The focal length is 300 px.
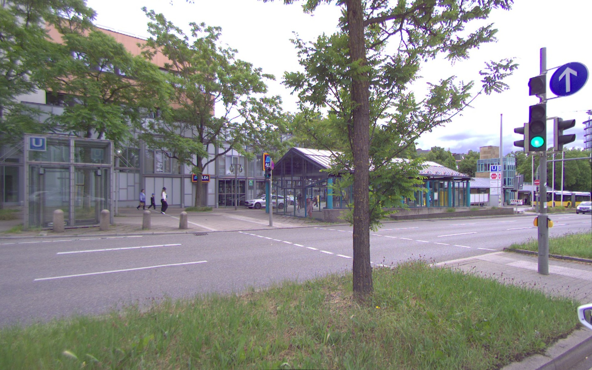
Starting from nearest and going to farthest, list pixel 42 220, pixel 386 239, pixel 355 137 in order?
pixel 355 137 → pixel 386 239 → pixel 42 220

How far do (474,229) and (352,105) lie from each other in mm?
12874

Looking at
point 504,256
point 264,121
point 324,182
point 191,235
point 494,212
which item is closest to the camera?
point 324,182

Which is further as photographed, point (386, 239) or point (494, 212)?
point (494, 212)

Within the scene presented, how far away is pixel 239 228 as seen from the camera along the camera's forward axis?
13679 millimetres

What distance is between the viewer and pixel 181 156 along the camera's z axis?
70.7ft

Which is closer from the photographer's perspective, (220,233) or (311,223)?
(220,233)

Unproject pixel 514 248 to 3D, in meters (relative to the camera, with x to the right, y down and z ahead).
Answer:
(5.72, 1.56, 8.05)

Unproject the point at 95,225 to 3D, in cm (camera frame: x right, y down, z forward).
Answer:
(-824, 150, 1233)

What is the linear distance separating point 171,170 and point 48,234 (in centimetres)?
1805

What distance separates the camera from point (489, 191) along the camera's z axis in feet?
104

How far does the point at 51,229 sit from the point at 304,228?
9.72m

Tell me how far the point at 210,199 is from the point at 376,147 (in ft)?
92.8

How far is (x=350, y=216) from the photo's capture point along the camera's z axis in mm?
3350

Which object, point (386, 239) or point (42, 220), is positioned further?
point (42, 220)

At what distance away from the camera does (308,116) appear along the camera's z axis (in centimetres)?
367

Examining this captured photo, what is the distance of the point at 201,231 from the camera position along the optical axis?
1280 cm

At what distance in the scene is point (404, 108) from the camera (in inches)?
157

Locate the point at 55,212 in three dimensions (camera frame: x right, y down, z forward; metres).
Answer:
(-8.95, 0.88, 11.18)

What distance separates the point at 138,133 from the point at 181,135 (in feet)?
16.3

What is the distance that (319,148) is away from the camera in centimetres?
367

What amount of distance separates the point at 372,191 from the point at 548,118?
466 centimetres

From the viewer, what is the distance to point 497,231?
12.6m
